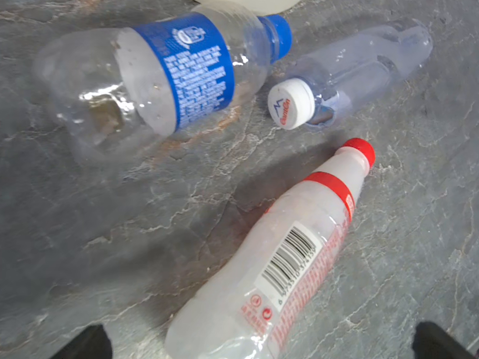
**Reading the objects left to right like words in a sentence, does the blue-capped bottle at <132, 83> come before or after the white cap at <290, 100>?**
before

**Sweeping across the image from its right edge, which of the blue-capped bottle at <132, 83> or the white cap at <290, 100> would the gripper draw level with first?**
the white cap

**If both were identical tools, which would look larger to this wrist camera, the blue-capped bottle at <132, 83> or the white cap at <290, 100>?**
the blue-capped bottle

